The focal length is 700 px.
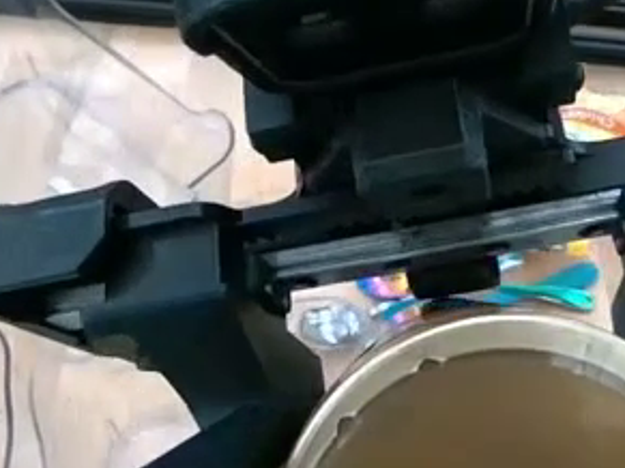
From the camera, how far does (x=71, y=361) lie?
46.1cm

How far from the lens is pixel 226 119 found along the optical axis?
0.581 meters

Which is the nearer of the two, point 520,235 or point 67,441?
point 520,235

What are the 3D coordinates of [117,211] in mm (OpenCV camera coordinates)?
(-36, -4, 139)

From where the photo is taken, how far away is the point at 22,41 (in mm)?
619

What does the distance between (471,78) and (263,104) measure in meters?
0.037

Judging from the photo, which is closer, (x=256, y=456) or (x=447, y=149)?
(x=256, y=456)

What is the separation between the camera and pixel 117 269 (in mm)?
134

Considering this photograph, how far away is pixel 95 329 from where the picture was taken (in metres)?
0.134

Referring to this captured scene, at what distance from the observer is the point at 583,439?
7.2cm

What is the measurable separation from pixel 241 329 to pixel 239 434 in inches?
1.71

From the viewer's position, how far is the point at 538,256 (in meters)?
0.505

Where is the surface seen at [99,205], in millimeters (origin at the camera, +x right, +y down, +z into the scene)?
(-39, -5, 138)

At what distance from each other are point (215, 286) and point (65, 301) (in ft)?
0.102

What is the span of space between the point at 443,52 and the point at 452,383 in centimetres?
5.7

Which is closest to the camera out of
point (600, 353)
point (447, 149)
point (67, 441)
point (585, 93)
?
point (600, 353)

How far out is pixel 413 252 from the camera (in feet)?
0.443

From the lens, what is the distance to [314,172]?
138mm

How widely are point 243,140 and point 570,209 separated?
46.4 cm

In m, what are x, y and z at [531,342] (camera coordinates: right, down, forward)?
(0.024, 0.012, 0.073)

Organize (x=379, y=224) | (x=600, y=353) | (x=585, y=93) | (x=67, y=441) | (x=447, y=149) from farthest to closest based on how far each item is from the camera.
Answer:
(x=585, y=93)
(x=67, y=441)
(x=379, y=224)
(x=447, y=149)
(x=600, y=353)

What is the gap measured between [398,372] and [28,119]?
55.4cm

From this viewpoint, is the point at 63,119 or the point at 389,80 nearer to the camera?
the point at 389,80
